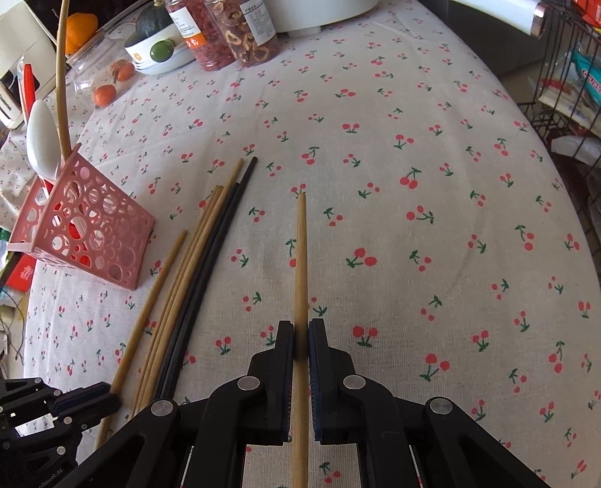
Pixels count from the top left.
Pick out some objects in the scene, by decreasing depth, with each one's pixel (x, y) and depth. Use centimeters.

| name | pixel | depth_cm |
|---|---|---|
| orange fruit | [127, 70] | 35.0 |
| orange fruit | [104, 95] | 32.7 |
| white bowl | [182, 55] | 28.7 |
| white bowl | [139, 51] | 26.3 |
| plastic jar | [247, 27] | 22.0 |
| pink plastic basket | [86, 223] | 14.7 |

